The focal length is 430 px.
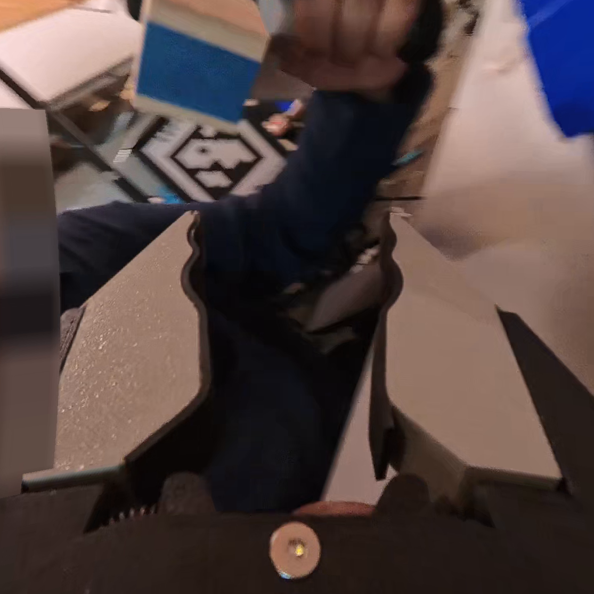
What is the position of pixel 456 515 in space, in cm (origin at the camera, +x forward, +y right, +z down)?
(7.0, 2.5, 3.3)

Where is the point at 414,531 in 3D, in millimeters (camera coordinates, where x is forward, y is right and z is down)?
(55, 14, 27)

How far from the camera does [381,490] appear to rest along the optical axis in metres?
0.231

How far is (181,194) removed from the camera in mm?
915

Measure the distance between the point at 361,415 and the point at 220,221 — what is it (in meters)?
0.256

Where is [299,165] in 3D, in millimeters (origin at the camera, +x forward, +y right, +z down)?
(365, 3, -117)

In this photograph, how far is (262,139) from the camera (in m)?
0.896

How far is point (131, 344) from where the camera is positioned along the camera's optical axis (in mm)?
84

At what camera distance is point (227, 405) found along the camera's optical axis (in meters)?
0.383

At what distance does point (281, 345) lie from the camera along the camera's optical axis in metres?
0.449

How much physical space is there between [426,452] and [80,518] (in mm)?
50

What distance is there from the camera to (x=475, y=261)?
0.978 ft

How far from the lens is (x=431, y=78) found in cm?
28.7

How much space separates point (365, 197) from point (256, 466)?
24.4 cm

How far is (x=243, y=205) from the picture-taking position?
17.78 inches
